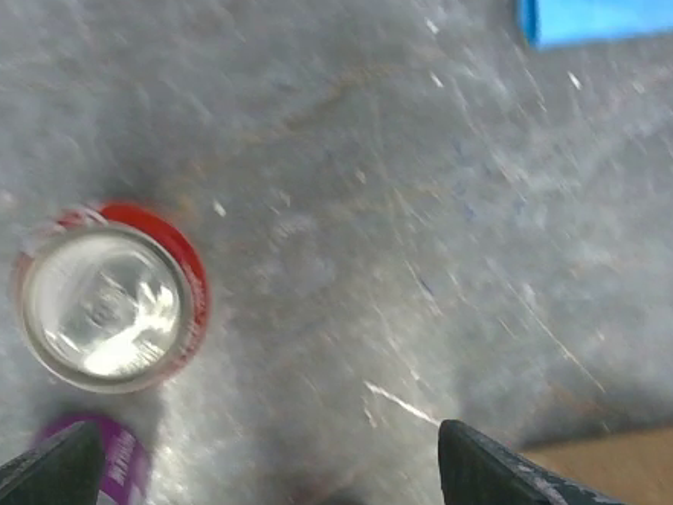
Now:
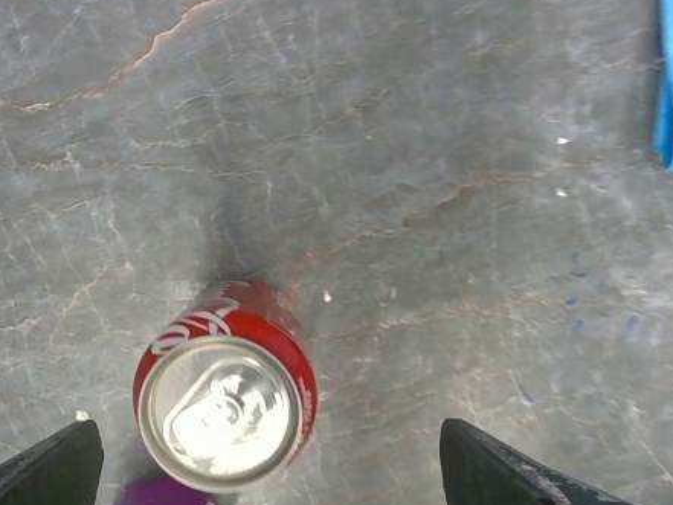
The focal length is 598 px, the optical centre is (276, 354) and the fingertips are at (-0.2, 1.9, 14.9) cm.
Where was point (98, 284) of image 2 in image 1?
out of view
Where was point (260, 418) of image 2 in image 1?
[149, 309]
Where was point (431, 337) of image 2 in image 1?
[329, 241]
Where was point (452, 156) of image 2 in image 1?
[327, 52]
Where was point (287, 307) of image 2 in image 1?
[181, 223]
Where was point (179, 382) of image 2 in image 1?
[60, 283]
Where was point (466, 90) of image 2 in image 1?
out of view
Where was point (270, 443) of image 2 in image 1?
[164, 333]
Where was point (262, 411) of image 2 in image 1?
[149, 299]
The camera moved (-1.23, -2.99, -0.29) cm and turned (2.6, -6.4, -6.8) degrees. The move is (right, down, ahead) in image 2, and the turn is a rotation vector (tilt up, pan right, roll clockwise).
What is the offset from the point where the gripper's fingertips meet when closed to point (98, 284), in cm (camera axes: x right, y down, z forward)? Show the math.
In image 1: out of view, so can't triangulate
Depth by eye: about 29.9 cm
Right of the camera = (x - centre x) * depth / focal length = (98 - 276) * 29.9 / 598 = -8.9 cm
Down from the camera = (y - centre y) * depth / focal length = (284 - 354) * 29.9 / 598 = -3.5 cm
Offset = (right, down, depth) - fingertips = (-8.9, -3.5, 29.9) - (-0.2, 1.9, 14.9) = (-8.7, -5.4, 15.0) cm
Between the fingers? no
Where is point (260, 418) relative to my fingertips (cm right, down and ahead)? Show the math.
In image 1: (149, 309)
Lens distortion: small
Without the rotation = (149, 309) rotated by (-2.6, 6.4, 6.8) degrees = (222, 326)
Parallax in y = 326 - 418 = -92 px
Pixels from centre = 326 - 354 = -28 px
Depth = (focal length * move down - pixels from centre * move ahead) / parallax = (598 * (-2.99) - (-28) * (-0.29)) / (-92) = (-1788.02 - 8.12) / (-92) = -1796.14 / (-92) = 19.5 cm
Right of the camera = (x - centre x) * depth / focal length = (260 - 276) * 19.5 / 598 = -0.5 cm
Down from the camera = (y - centre y) * depth / focal length = (418 - 354) * 19.5 / 598 = 2.1 cm
Offset = (right, down, depth) - fingertips = (-0.5, 2.1, 19.5) - (-0.2, 1.9, 14.9) = (-0.3, 0.2, 4.6) cm
Between the fingers? no
